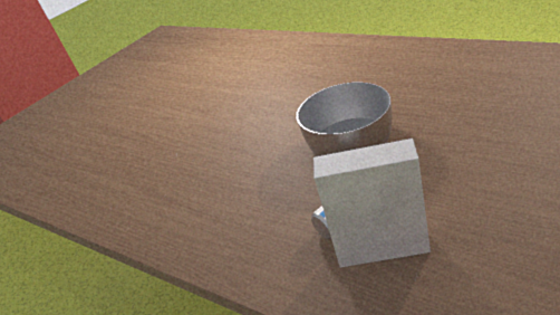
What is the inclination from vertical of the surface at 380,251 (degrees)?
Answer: approx. 0 degrees
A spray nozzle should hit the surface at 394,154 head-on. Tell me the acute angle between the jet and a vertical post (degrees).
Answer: approx. 0 degrees
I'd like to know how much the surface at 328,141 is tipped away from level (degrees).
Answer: approx. 88 degrees
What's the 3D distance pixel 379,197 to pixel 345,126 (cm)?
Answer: approx. 41.4 centimeters
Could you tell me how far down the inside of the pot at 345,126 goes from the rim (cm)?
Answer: approx. 8.1 centimeters
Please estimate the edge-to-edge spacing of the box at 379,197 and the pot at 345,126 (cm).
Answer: approx. 19.7 centimeters
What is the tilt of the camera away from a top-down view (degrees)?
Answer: approx. 56 degrees
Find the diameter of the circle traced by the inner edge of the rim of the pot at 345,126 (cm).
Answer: approx. 18.8 centimeters
